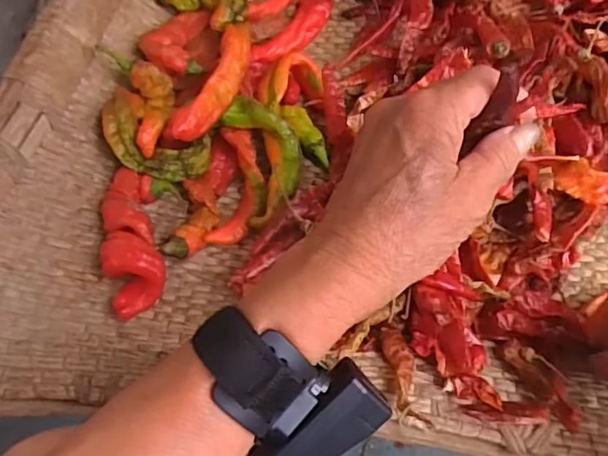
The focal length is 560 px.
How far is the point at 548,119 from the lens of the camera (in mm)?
406

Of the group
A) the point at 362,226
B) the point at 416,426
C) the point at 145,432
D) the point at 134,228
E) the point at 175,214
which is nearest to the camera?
the point at 145,432

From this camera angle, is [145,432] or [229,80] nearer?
[145,432]

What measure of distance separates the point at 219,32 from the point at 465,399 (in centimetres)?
31.7

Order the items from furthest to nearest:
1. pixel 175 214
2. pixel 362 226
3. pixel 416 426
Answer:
pixel 175 214
pixel 416 426
pixel 362 226

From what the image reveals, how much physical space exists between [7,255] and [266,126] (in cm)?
19.9

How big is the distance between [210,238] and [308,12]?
0.786 feet

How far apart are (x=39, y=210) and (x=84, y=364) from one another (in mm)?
107

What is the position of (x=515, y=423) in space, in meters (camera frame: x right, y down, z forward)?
(0.117, 0.108, 0.313)

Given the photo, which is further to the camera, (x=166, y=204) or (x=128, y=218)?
(x=166, y=204)

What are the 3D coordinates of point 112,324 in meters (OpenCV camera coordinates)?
(-0.119, 0.060, 0.351)

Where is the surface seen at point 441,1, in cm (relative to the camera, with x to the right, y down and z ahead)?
(12.0, -19.8, 49.3)

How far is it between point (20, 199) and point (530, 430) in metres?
0.335

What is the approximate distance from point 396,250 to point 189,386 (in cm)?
9.7

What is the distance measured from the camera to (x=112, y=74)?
1.395 feet

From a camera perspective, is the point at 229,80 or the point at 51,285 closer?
the point at 51,285

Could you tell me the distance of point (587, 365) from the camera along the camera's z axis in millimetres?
342

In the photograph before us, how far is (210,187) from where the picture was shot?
418mm

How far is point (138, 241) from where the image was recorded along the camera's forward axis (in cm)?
35.9

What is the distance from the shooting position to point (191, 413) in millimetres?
208

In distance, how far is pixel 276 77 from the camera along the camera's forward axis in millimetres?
449

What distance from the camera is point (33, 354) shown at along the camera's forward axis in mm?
328

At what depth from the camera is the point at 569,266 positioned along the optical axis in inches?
15.18
